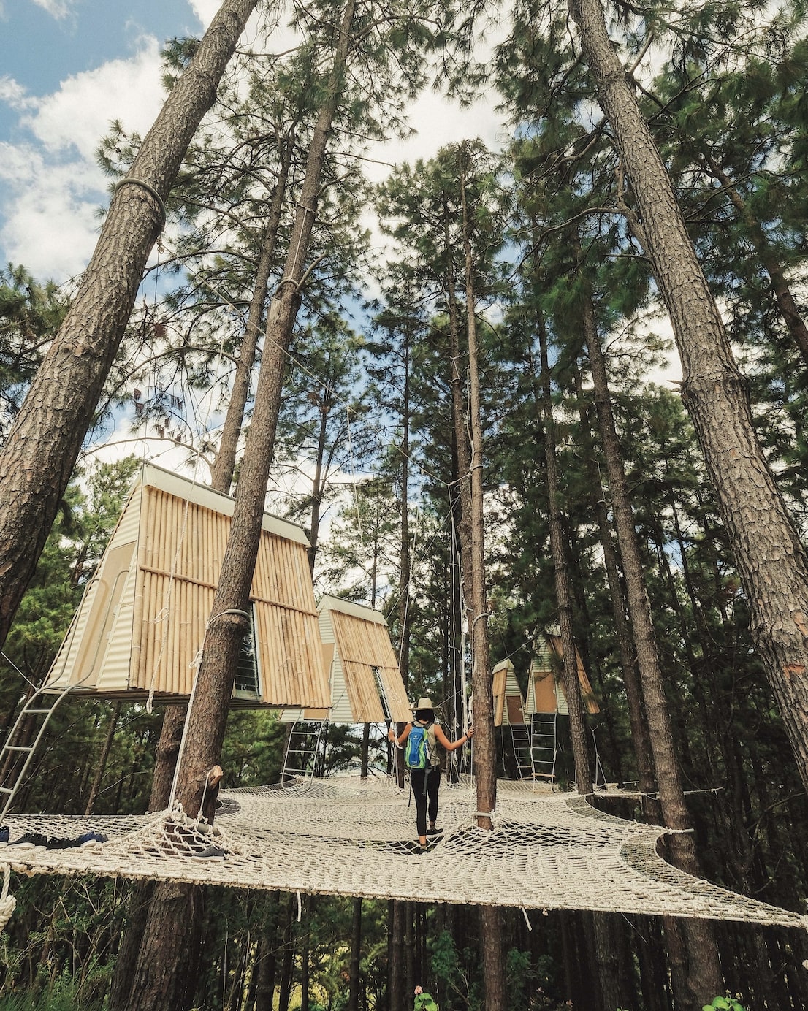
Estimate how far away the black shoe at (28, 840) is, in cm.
273.8
